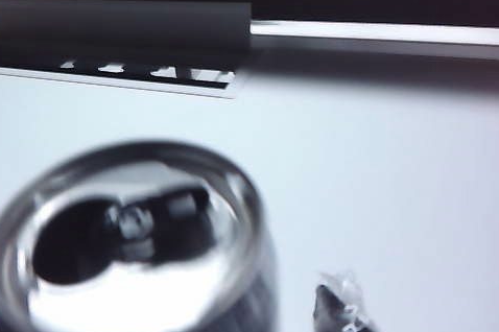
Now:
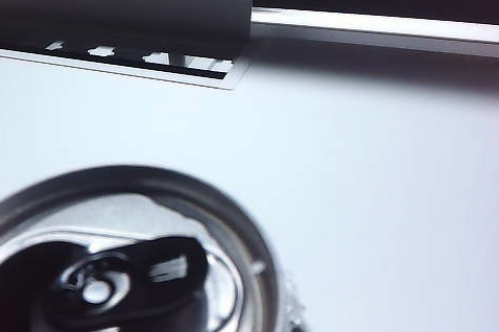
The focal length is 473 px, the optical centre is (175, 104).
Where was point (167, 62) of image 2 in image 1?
[174, 75]
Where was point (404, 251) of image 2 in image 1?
[396, 240]
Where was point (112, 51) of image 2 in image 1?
[122, 68]
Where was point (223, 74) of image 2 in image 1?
[226, 84]
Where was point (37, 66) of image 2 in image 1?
[51, 83]
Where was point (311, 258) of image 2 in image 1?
[308, 249]
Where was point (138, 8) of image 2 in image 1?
[144, 26]
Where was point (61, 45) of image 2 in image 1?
[73, 64]
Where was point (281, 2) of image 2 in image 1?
[279, 14]
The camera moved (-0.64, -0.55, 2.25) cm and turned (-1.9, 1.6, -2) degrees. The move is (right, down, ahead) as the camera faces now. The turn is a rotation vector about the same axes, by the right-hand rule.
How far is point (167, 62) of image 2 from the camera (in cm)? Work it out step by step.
Match in image 1: (174, 75)
Lens distortion: small
Corrected for the turn = (174, 75) rotated by (1.9, -1.6, 2) degrees = (162, 59)
Disparity in x = 162 - 167 = -5 px, too small to triangulate
Estimated depth ~ 45.8 cm
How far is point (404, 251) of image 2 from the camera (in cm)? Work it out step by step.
Match in image 1: (396, 240)
Lens distortion: small
Corrected for the turn = (396, 240) rotated by (1.9, -1.6, 2) degrees = (374, 229)
Disparity in x = 374 - 404 = -30 px
Pixels from centre = 374 - 175 = 199 px
Depth = (focal length * move right - pixels from centre * move ahead) / disparity = (473 * (-0.64) - 199 * 2.25) / (-30) = (-302.72 - 447.75) / (-30) = -750.47 / (-30) = 25.0 cm
